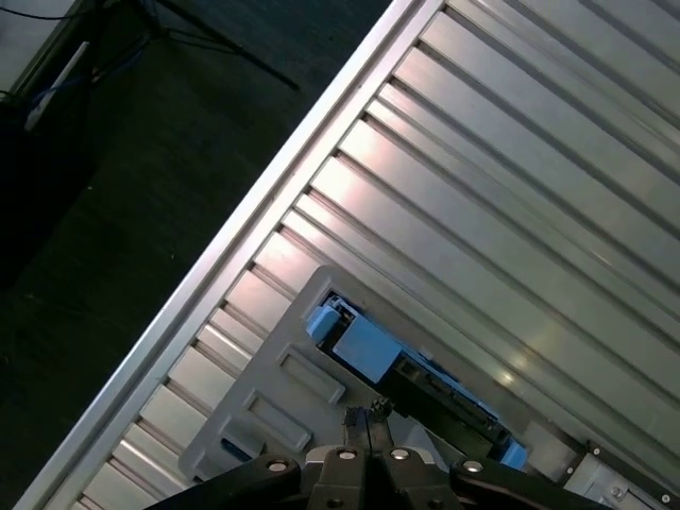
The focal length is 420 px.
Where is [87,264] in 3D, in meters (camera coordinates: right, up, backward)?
(-0.697, -0.012, -1.150)

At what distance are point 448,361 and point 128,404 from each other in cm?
26.9

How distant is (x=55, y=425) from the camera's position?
114.1 cm

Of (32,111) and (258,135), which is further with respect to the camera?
(258,135)

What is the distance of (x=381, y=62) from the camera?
36.1cm

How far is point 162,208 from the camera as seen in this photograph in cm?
116.0

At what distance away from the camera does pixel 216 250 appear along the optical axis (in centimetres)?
35.2

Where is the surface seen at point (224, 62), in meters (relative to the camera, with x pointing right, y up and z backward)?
(-0.328, 0.560, -1.184)

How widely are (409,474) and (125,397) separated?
0.324 metres

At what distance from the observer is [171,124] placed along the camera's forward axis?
117.3 cm

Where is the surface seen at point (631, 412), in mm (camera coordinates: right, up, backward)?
(249, -131, -354)

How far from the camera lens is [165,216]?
1159 mm

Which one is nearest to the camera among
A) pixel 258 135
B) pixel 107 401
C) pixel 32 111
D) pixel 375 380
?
pixel 375 380

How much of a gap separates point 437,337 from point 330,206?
14.2 cm

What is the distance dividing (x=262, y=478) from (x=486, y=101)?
13.85 inches

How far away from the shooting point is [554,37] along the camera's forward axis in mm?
361

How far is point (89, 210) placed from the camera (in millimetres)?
1156

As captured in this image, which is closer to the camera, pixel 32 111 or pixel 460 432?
pixel 460 432

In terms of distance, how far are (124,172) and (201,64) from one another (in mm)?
374

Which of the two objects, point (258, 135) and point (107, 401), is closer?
point (107, 401)

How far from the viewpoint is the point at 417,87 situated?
1.178ft

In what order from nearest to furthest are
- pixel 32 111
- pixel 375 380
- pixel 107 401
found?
pixel 375 380
pixel 107 401
pixel 32 111

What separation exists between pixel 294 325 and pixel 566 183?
10.27 inches
